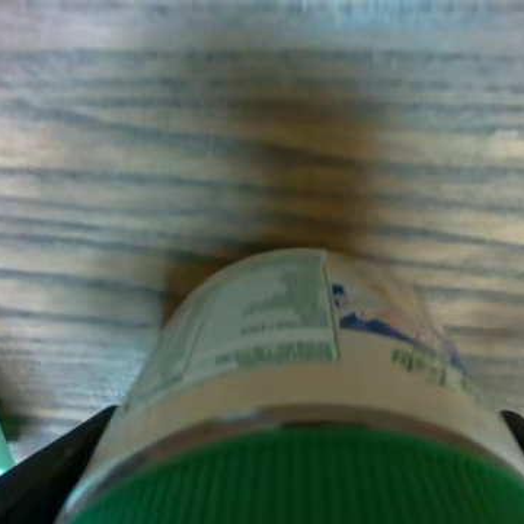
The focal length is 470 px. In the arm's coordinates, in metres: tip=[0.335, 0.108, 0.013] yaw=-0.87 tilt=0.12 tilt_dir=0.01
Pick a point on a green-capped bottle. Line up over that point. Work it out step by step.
Green-capped bottle: pixel (290, 342)
Going straight down, the gripper lands at: (309, 378)
Gap right in the image ≈ -0.005 m
Gap up in the image ≈ 0.029 m
Image right, in the arm's axes = (cos(yaw), sin(yaw)) = (cos(-0.87), sin(-0.87)) = (0.645, -0.764)
Image up, in the arm's axes = (-sin(yaw), cos(yaw)) = (0.764, 0.645)
Move = gap right × image right + gap up × image up = -0.005 × (0.645, -0.764) + 0.029 × (0.764, 0.645) = (0.019, 0.023) m
Target = tip + move = (0.335, 0.108) + (0.019, 0.023) = (0.354, 0.131) m
Length of the move = √(0.019² + 0.023²) = 0.030 m
Lined up already (within 0.02 m)? 0.030 ≥ 0.02, so no
